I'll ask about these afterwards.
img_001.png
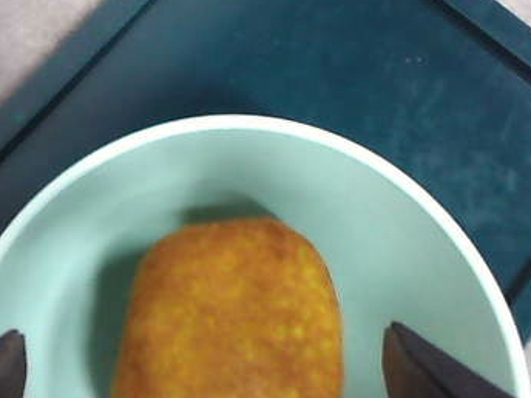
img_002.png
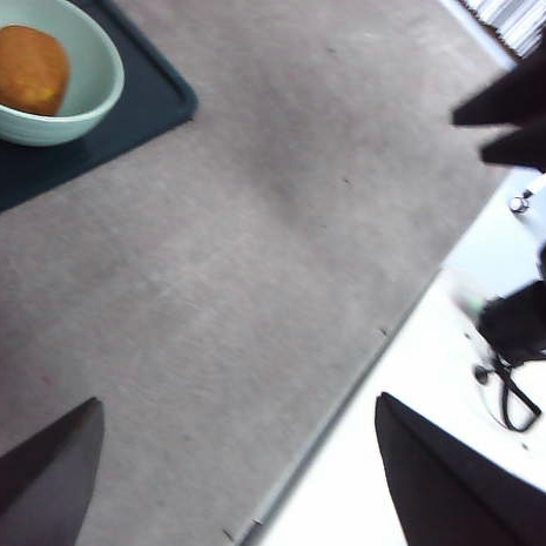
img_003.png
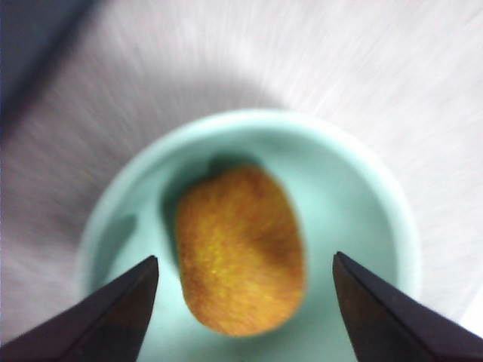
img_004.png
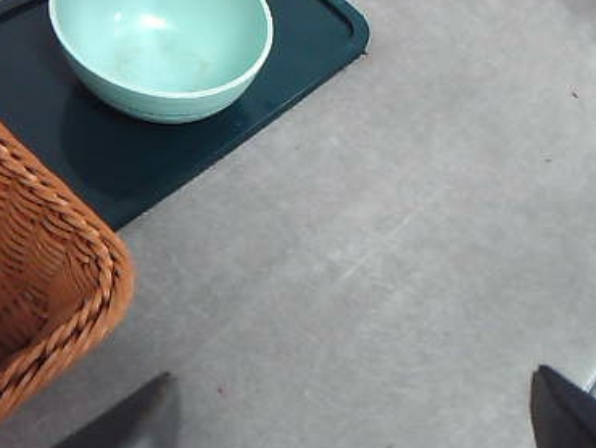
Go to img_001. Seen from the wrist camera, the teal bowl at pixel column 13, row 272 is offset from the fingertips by 4 centimeters left.
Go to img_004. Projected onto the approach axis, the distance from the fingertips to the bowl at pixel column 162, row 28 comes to 38 centimeters.
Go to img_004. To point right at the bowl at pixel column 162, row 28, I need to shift 13 centimeters left and 2 centimeters up.
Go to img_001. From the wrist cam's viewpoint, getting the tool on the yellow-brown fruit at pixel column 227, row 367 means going down.
